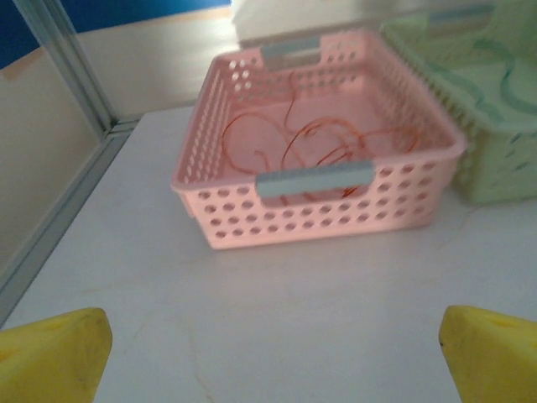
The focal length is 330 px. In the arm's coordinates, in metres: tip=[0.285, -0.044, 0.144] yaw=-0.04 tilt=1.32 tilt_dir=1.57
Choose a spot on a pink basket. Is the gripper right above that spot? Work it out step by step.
Pink basket: pixel (294, 214)
Where the gripper would land: below the image
Gap right in the image ≈ 0.003 m
Gap up in the image ≈ 0.141 m
Image right, in the arm's axes = (cos(yaw), sin(yaw)) = (cos(-0.04), sin(-0.04)) = (0.999, -0.040)
Image up, in the arm's axes = (-sin(yaw), cos(yaw)) = (0.040, 0.999)
Move = gap right × image right + gap up × image up = 0.003 × (0.999, -0.040) + 0.141 × (0.040, 0.999) = (0.009, 0.141) m
Goal = tip + move = (0.285, -0.044) + (0.009, 0.141) = (0.294, 0.097) m
Distance to move = √(0.009² + 0.141²) = 0.141 m
Lined up (within 0.02 m)? 0.141 ≥ 0.02, so no
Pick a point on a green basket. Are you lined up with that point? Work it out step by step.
Green basket: pixel (495, 180)
Where the gripper would land: below the image
Gap right in the image ≈ 0.165 m
Gap up in the image ≈ 0.161 m
Image right, in the arm's axes = (cos(yaw), sin(yaw)) = (cos(-0.04), sin(-0.04)) = (0.999, -0.040)
Image up, in the arm's axes = (-sin(yaw), cos(yaw)) = (0.040, 0.999)
Move = gap right × image right + gap up × image up = 0.165 × (0.999, -0.040) + 0.161 × (0.040, 0.999) = (0.171, 0.154) m
Goal = tip + move = (0.285, -0.044) + (0.171, 0.154) = (0.456, 0.110) m
Distance to move = √(0.171² + 0.154²) = 0.230 m
Lined up (within 0.02 m)? 0.230 ≥ 0.02, so no
